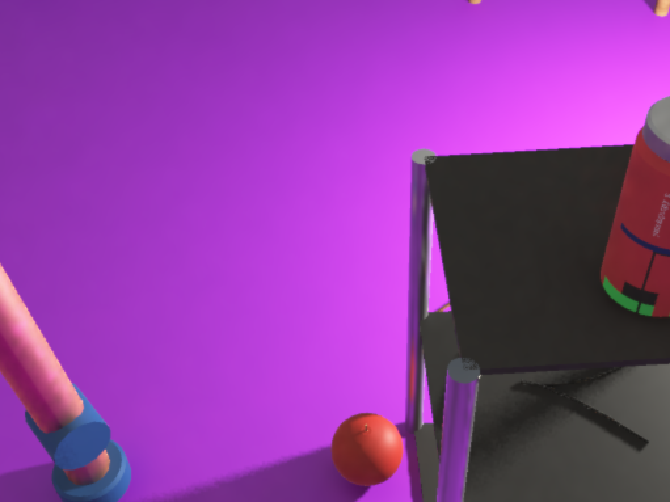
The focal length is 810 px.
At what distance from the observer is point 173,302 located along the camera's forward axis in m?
1.156

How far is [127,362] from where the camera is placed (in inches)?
42.55

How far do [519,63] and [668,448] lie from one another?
1.007 metres

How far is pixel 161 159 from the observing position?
140.0 centimetres

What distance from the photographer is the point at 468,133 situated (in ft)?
4.635

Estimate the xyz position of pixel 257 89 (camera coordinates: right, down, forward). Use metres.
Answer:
(-0.146, -0.304, 1.542)

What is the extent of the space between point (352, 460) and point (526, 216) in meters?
0.379

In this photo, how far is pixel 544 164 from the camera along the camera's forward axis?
687mm

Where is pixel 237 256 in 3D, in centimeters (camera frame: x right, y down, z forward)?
(-14.5, 0.8, 121.8)

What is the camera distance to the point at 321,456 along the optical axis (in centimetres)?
96.2

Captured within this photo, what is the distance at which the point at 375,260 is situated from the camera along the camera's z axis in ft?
3.931

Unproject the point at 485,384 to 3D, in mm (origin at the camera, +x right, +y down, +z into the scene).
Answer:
(144, 128, 772)

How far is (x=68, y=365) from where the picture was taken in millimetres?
1082

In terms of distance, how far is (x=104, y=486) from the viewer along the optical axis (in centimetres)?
90.8
